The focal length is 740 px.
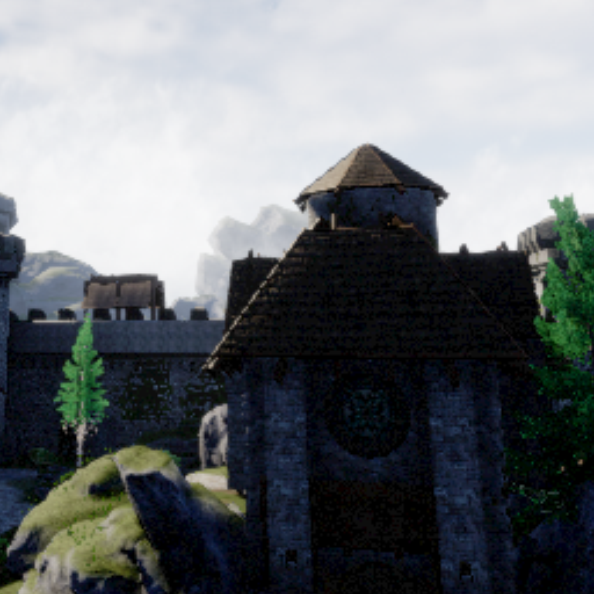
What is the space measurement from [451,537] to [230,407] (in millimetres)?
14230

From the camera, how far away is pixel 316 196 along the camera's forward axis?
32.4 metres

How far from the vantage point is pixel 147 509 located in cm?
1962

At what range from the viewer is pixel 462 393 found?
1858 cm

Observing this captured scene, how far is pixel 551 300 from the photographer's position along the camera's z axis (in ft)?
70.5

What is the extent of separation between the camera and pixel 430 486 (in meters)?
18.9

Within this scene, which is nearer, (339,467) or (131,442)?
(339,467)

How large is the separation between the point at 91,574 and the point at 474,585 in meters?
8.73

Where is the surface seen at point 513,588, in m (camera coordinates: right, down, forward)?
(4.44, 5.97, 18.67)

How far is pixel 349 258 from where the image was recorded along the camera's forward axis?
66.1 feet

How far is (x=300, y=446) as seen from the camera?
1901 centimetres

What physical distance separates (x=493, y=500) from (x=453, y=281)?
192 inches

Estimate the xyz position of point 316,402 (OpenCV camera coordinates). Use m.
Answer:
(0.31, 2.36, 19.24)

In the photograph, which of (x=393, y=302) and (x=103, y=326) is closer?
(x=393, y=302)

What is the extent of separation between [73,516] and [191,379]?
36006 millimetres

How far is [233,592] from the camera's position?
1888 cm

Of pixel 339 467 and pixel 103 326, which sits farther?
pixel 103 326

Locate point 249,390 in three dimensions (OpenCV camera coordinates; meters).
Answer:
(-1.33, 2.16, 19.37)

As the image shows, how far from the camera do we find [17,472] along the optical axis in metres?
53.7

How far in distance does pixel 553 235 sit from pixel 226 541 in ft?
134

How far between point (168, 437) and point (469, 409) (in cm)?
4038
